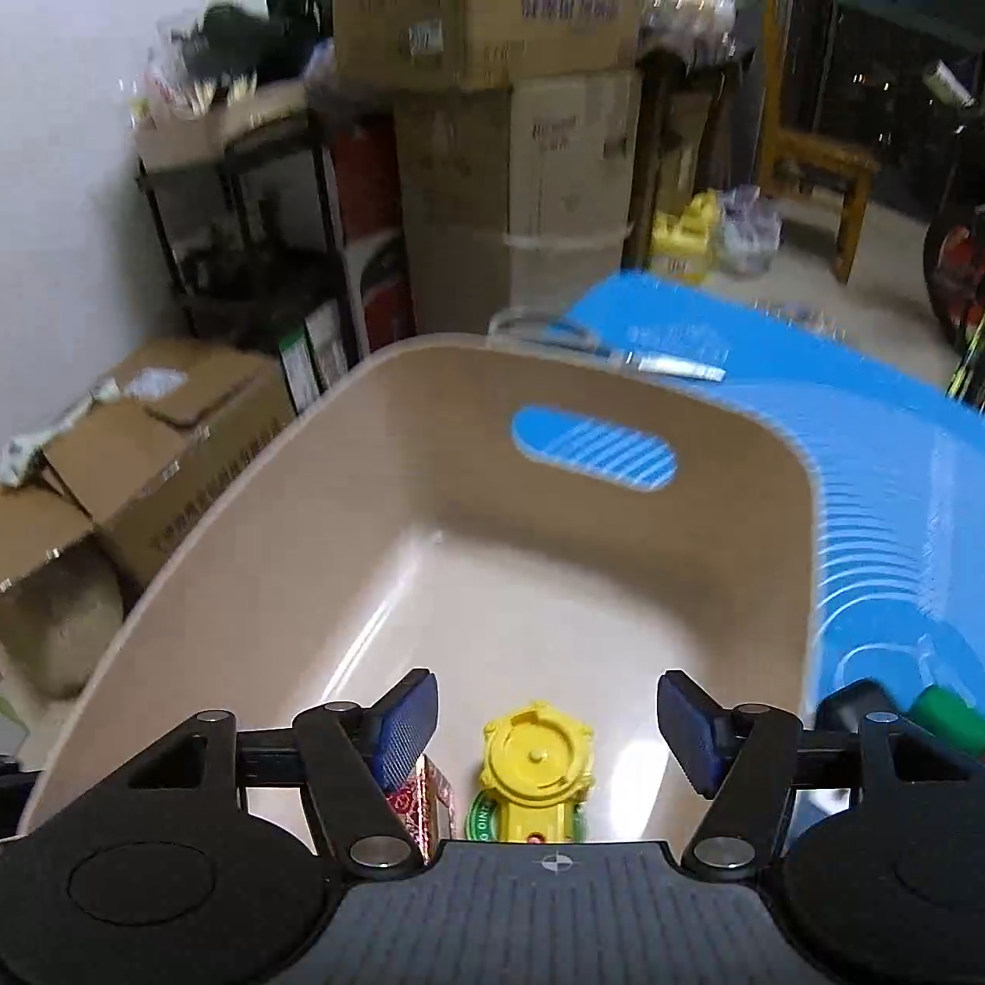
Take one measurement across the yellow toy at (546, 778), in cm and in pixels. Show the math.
Real size ≈ 4.4 cm
Edges: (481, 766), (592, 787)
Size in pixels = √((592 − 481)² + (787 − 766)²) = 113 px
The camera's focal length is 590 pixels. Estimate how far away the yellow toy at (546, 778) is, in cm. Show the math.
Distance from the camera = focal length × real size ÷ size in pixels = 590 × 4.4 ÷ 113 = 23.0 cm
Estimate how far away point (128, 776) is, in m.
0.062
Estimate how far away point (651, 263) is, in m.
1.316
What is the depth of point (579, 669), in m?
0.289
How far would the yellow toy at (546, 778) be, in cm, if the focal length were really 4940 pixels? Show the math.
Distance from the camera = focal length × real size ÷ size in pixels = 4940 × 4.4 ÷ 113 = 192.4 cm
